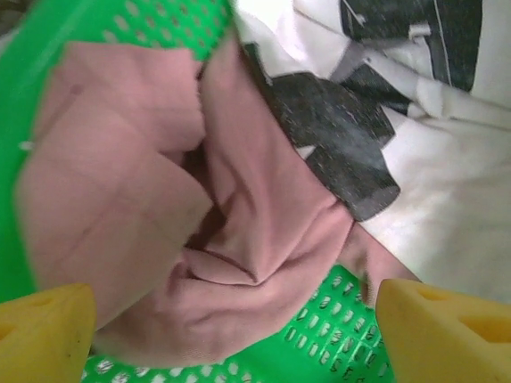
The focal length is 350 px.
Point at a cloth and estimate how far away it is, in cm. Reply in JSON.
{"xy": [201, 245], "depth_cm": 17.6}
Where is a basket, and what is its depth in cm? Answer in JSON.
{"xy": [152, 0], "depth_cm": 14.2}
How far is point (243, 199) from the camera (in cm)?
16.3
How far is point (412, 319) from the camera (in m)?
0.08
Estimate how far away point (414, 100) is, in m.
0.17
